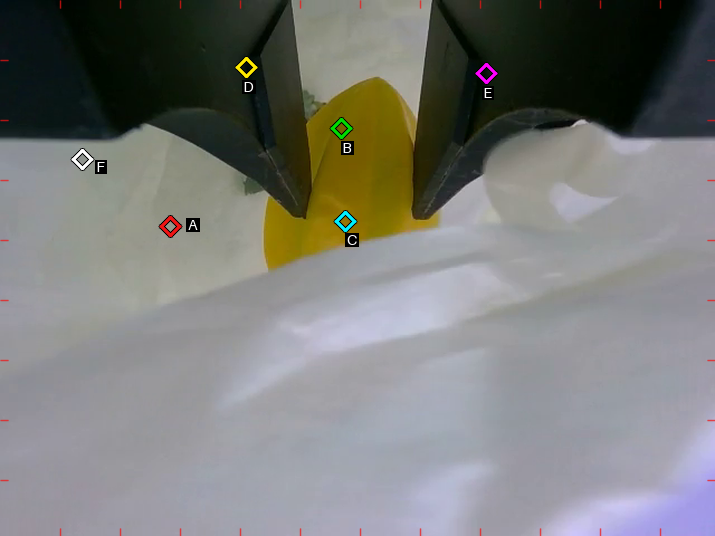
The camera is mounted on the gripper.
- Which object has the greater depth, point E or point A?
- point A
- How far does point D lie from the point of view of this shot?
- ~78 millimeters
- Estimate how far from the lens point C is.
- ~158 millimeters
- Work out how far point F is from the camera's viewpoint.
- ~185 millimeters
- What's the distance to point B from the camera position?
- ~163 millimeters
